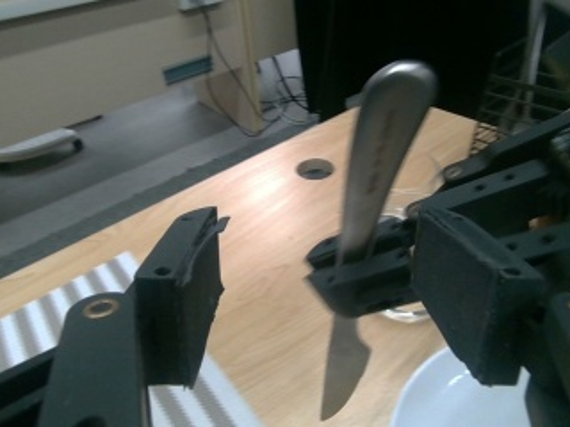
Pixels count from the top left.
**Question:** please estimate depth for the knife located at (x=366, y=214)
A rough figure will do. Use a full sentence.
**Answer:** The range from the camera to the knife located at (x=366, y=214) is 5 inches.

**Question:** At what distance from the camera does the surface at (x=211, y=52) appear? A rough figure will do. Use a full sentence.
**Answer:** Judging by eye, the surface at (x=211, y=52) is 59 inches from the camera.

**Question:** what depth is the surface at (x=513, y=317) at
A rough figure will do. Use a full sentence.
**Answer:** The camera sees the surface at (x=513, y=317) at a depth of 3 inches.

**Question:** What distance is the surface at (x=538, y=324) from the camera at? A rough figure will do. Use a full sentence.
**Answer:** Judging by eye, the surface at (x=538, y=324) is 3 inches from the camera.

**Question:** I'd like the distance from the camera to the surface at (x=109, y=22). A rough figure will do. Use a full sentence.
**Answer:** Judging by eye, the surface at (x=109, y=22) is 48 inches from the camera.

**Question:** Is the surface at (x=464, y=283) or the surface at (x=467, y=171) the nearer one? Use a full sentence.
**Answer:** In the depth comparison of the surface at (x=464, y=283) and the surface at (x=467, y=171), the closer one is the surface at (x=464, y=283).

